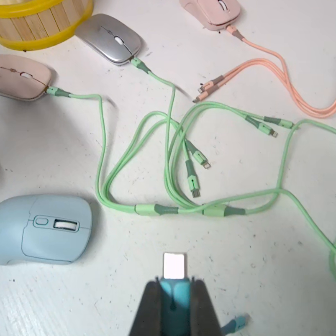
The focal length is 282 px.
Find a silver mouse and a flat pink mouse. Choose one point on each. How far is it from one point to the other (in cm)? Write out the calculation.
Silver mouse: pixel (110, 38), depth: about 39.2 cm
Flat pink mouse: pixel (12, 78), depth: about 36.1 cm
Offset across the image: about 13.2 cm
Depth offset = 39.2 - 36.1 = 3.1 cm
Straight-line distance = sqrt(offset across the image^2 + depth offset^2) = sqrt(13.2^2 + 3.1^2) = 13.6 cm
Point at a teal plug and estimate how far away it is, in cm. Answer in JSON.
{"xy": [174, 263], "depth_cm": 9.1}
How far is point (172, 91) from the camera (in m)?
0.36
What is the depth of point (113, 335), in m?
0.23
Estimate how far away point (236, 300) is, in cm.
24.1
